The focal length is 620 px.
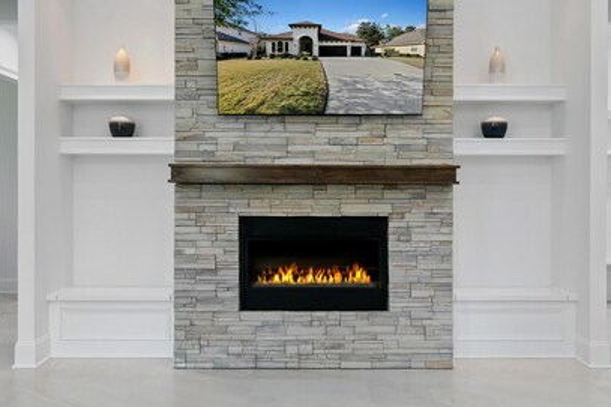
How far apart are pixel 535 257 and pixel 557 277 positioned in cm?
23

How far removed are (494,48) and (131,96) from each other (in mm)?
2982

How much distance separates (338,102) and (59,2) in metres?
2.35

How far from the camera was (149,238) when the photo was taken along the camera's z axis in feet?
16.8

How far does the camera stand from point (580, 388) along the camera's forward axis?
12.8ft

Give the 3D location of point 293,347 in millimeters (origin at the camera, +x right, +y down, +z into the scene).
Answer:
(-85, 1025, 4429)

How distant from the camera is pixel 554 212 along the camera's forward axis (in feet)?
16.6

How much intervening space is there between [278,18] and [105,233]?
2274 millimetres

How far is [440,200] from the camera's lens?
4.48m

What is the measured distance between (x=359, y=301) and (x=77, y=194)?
248 centimetres

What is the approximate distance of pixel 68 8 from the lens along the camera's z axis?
500cm

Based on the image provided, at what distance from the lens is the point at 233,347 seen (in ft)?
14.5

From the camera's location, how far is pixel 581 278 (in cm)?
456

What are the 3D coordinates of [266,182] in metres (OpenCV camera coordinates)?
(-0.27, -0.15, 4.34)

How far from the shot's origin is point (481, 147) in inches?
188

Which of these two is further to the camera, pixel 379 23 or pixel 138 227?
pixel 138 227

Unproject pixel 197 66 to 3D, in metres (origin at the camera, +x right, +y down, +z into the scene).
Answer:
(-0.79, -0.99, 4.47)

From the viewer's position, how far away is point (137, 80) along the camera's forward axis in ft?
16.9

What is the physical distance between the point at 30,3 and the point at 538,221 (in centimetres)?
425
